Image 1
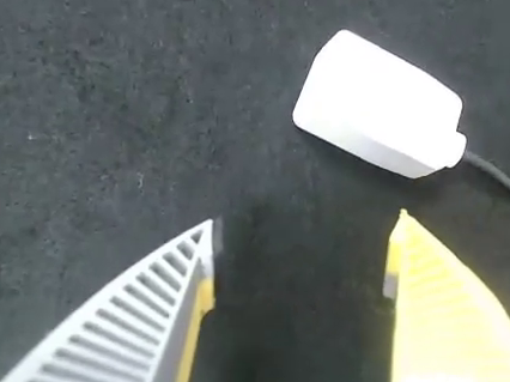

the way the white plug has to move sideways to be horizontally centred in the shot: left.
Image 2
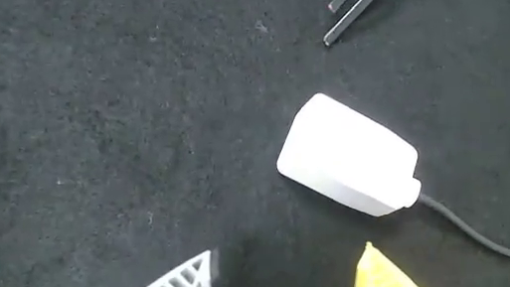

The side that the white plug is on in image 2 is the right.
